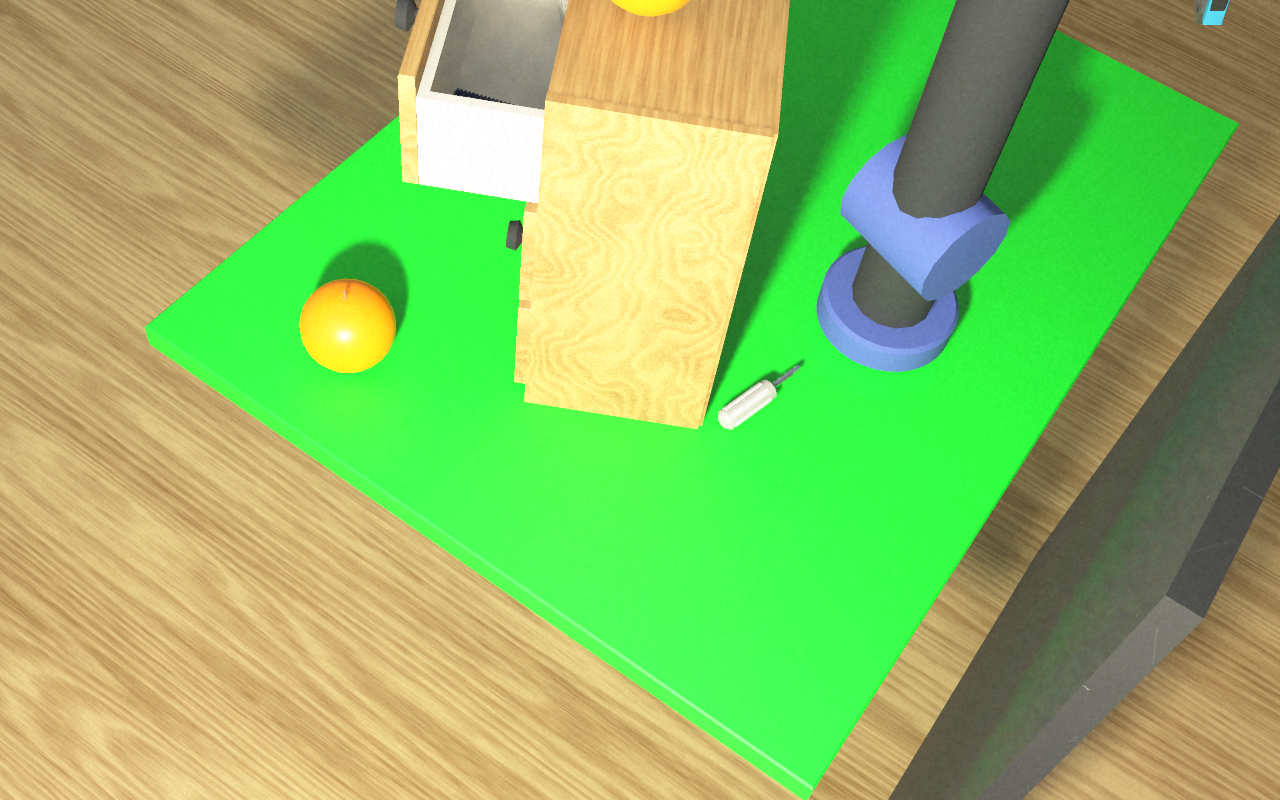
the screwdriver seen at (752, 401) depth from viewpoint - 1.26 metres
nearer the camera, point (362, 110) or point (978, 507) - Point (978, 507)
camera depth of point (1044, 589) - 1.57 metres
closer to camera (point (640, 219) vs point (904, 306)) - Point (640, 219)
point (515, 271) compared to point (241, 462), nearer - Point (515, 271)
the screwdriver seen at (752, 401) distance from point (978, 507) - 0.22 metres
spatial distance point (362, 110) to point (904, 306) - 1.69 metres
est. distance point (640, 219) to point (515, 271) - 0.32 metres
